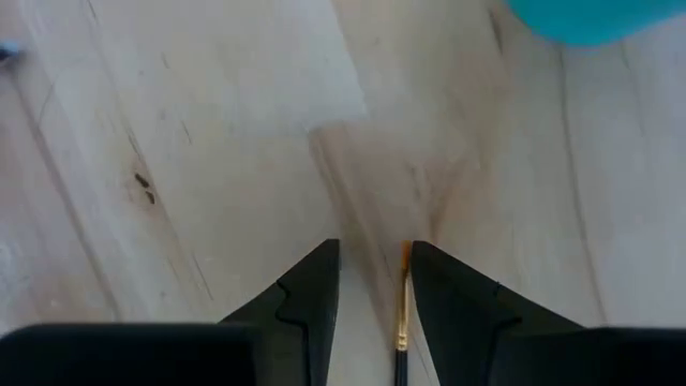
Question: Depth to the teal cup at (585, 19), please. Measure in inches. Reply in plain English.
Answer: 3.7 in, roughly.

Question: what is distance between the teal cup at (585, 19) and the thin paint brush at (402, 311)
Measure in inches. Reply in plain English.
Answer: Roughly 3.9 in in a straight line.

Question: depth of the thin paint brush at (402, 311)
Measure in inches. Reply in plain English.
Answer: Maybe 4.3 in.

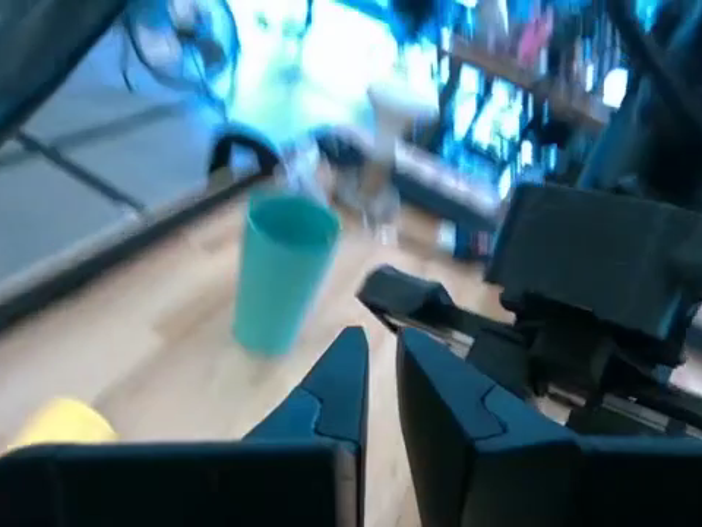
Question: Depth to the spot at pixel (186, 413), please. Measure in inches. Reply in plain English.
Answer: 13.8 in, roughly.

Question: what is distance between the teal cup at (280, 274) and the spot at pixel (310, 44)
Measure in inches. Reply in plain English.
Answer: Roughly 125.3 in in a straight line.

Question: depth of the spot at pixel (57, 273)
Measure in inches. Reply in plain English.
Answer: Maybe 15.5 in.

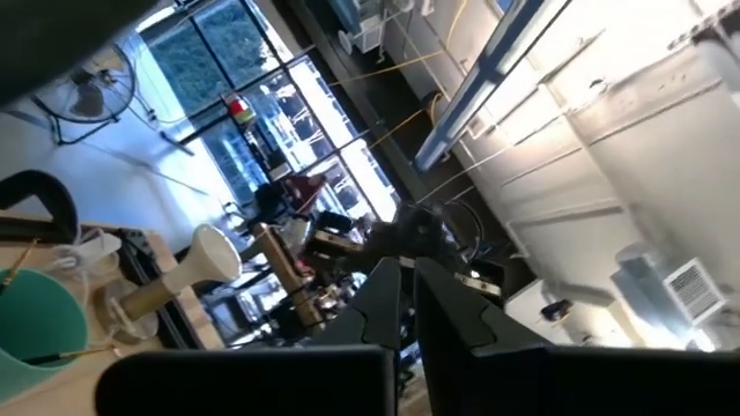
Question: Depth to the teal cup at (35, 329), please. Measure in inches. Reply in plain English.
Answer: 10.5 in, roughly.

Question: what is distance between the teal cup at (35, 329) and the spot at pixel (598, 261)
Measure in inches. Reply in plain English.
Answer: Roughly 158.0 in in a straight line.

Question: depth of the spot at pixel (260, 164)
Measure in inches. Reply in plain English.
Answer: Maybe 160.2 in.

